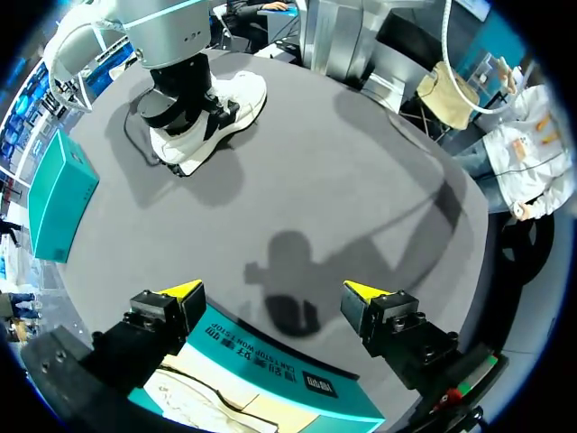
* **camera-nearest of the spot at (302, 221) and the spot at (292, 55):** The spot at (302, 221)
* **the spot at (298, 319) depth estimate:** 11.1 inches
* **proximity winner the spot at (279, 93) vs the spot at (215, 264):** The spot at (215, 264)
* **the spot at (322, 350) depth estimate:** 10.5 inches
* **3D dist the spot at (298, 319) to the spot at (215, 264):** 6.6 inches
